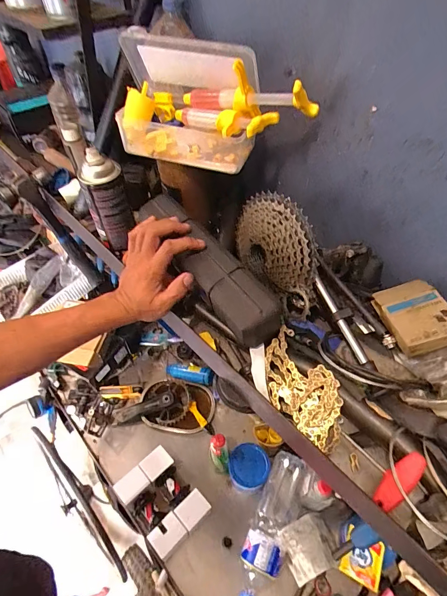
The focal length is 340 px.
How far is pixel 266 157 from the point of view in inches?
20.82

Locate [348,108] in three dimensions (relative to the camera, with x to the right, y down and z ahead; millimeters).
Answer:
(153, -231, 413)

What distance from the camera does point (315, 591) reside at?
757 millimetres

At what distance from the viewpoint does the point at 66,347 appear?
0.441 m

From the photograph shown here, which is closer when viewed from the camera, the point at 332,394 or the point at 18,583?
the point at 332,394

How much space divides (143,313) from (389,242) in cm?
35.1

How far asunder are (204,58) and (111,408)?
2.939 ft

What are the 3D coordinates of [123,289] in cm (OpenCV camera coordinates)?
(-14.3, -1.3, 48.5)

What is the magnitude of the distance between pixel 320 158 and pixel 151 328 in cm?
86.2

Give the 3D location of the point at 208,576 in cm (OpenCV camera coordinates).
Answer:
(-3.3, 63.6, 77.5)

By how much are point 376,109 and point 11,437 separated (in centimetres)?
200.9

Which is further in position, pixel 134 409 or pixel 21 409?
pixel 21 409

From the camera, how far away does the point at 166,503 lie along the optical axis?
2.722 feet

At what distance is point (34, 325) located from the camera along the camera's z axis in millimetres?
420

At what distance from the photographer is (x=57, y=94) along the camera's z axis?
658 millimetres

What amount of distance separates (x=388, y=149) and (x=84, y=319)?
43.7 cm

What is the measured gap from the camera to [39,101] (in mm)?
755

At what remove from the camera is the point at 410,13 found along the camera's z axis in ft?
1.088

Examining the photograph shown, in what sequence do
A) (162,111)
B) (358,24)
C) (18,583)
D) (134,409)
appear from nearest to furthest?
(358,24)
(162,111)
(18,583)
(134,409)

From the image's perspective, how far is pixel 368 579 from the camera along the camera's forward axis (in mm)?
695

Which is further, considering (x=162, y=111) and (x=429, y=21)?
(x=162, y=111)

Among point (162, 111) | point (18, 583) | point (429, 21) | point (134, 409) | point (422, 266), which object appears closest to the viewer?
point (429, 21)

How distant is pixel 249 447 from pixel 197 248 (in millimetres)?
614
